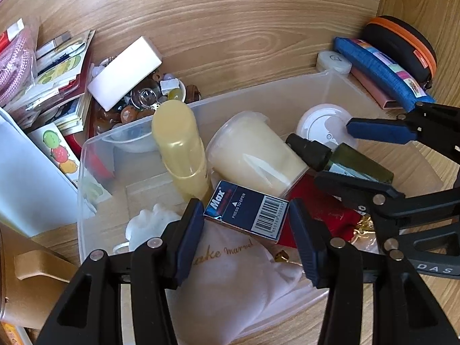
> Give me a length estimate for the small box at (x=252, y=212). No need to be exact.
2 inches
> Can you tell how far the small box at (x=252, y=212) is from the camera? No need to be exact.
5 inches
